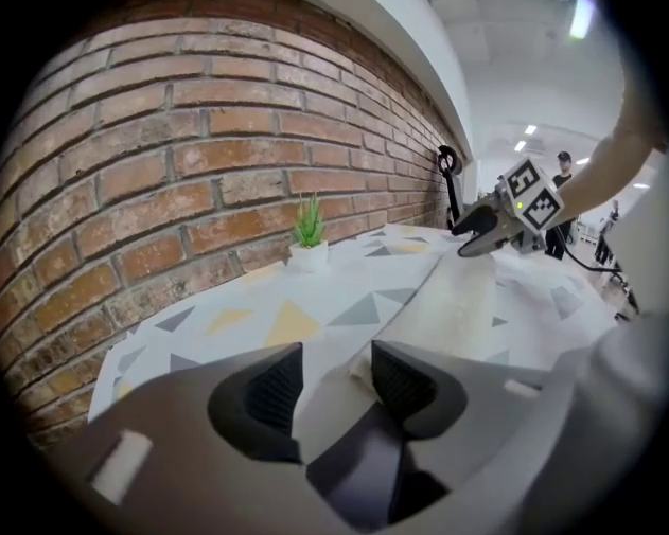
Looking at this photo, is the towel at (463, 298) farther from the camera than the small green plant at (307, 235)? nope
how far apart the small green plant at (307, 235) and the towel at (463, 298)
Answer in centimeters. 24.9
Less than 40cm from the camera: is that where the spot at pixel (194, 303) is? yep
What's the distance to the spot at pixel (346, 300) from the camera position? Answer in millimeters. 198
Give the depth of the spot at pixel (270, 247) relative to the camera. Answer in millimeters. 287
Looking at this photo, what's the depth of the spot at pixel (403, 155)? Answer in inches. 20.4
